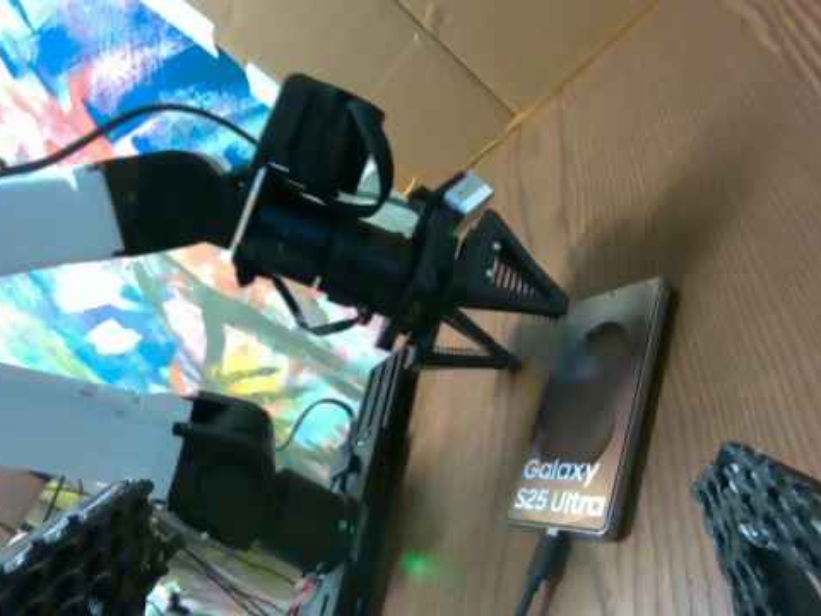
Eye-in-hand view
Operator: For this image, determine the depth of the phone at x=597, y=402. Answer in a sentence.
Robot: Along the camera's viewing axis, the phone at x=597, y=402 is 319 millimeters out.
Operator: Is the phone at x=597, y=402 right of the gripper or left of it? Answer in a sentence.
Robot: To grasp the phone at x=597, y=402, the jaws have to slide right.
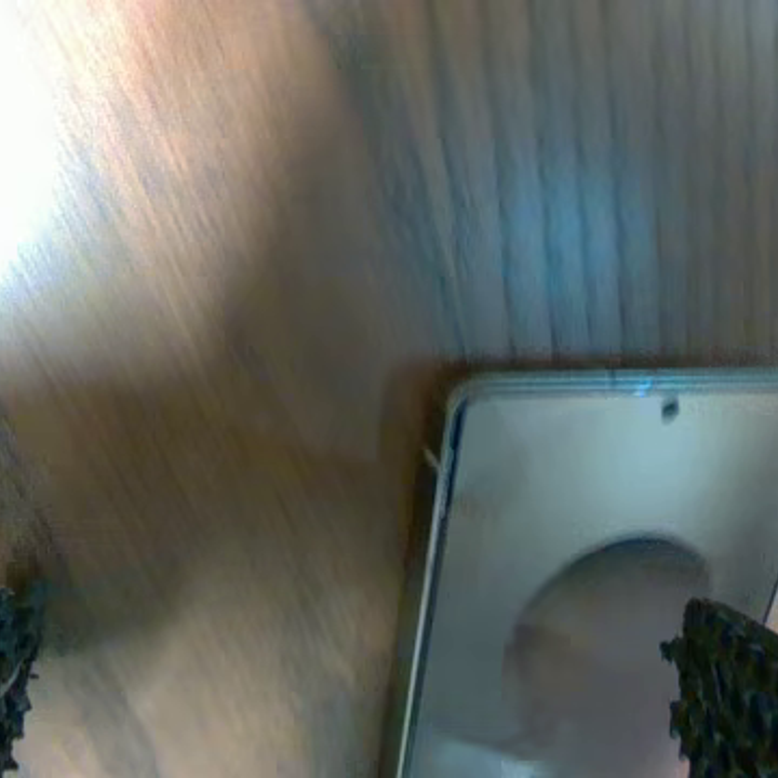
Operator: For this image, determine the depth of the phone at x=621, y=550. Answer in a sentence.
Robot: Along the camera's viewing axis, the phone at x=621, y=550 is 134 millimeters out.
Operator: Is the phone at x=621, y=550 right of the gripper or left of it? Answer in a sentence.
Robot: To grasp the phone at x=621, y=550, the jaws have to slide right.
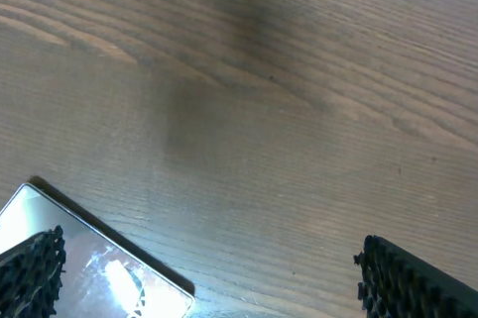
Operator: For this image, determine the depth of the phone at x=77, y=258. Answer in a sentence.
Robot: Along the camera's viewing axis, the phone at x=77, y=258 is 246 millimeters out.
Operator: Is the phone at x=77, y=258 right of the gripper or left of it? Answer in a sentence.
Robot: To grasp the phone at x=77, y=258, the jaws have to slide left.
